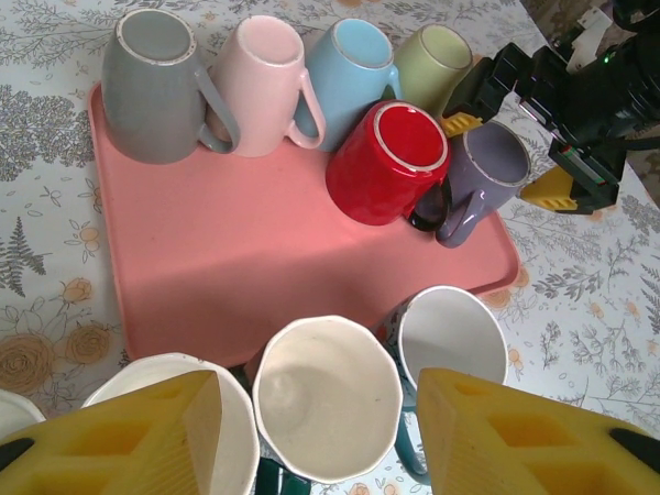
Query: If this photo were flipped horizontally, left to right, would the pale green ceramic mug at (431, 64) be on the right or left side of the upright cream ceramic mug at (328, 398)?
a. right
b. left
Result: b
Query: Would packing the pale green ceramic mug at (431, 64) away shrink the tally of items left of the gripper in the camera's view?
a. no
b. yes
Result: a
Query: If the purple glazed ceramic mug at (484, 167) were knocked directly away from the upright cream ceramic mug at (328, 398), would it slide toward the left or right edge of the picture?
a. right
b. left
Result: a
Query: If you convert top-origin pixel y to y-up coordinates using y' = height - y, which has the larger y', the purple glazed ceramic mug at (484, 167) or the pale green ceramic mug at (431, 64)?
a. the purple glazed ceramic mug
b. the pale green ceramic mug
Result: b
